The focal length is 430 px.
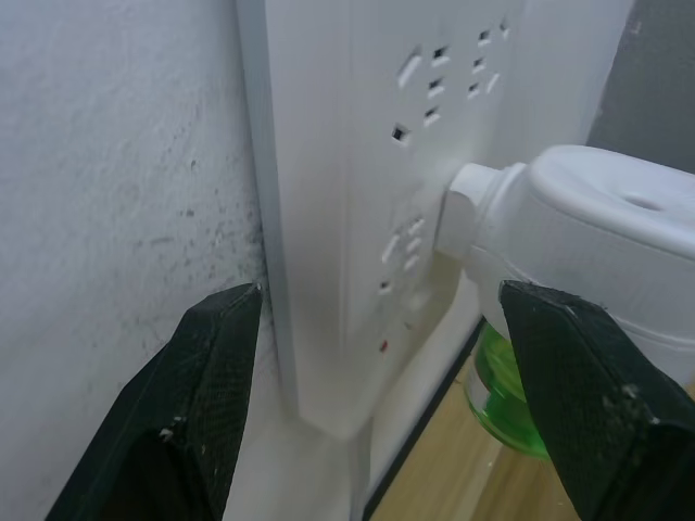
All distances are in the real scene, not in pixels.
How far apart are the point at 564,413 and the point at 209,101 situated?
0.088 metres

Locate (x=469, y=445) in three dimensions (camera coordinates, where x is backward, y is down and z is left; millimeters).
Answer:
(-299, 131, -86)

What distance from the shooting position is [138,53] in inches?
2.85

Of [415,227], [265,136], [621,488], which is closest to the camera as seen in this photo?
[621,488]

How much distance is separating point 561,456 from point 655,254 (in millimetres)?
47

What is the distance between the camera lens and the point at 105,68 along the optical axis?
69mm

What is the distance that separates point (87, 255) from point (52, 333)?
0.052 ft

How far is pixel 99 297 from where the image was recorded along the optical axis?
83 mm

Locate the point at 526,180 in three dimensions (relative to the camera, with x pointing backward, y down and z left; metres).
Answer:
(-0.107, -0.020, -0.045)

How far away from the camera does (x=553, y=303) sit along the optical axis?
0.265ft

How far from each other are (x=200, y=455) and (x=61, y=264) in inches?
1.67

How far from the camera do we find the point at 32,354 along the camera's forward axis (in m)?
0.076

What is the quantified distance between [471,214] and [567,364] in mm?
64

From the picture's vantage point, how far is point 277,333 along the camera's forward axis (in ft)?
0.403

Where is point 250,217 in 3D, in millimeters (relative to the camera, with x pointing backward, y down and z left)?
(-105, -10, 24)

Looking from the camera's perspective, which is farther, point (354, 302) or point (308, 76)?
point (354, 302)

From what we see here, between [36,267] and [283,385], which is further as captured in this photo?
[283,385]

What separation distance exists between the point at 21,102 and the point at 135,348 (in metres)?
0.053

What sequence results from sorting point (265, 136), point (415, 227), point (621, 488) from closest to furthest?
point (621, 488), point (265, 136), point (415, 227)

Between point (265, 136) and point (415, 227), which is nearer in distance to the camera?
point (265, 136)

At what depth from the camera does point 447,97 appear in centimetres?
11.0

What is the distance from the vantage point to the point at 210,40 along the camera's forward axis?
0.263 ft

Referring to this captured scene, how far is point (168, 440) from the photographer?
58mm
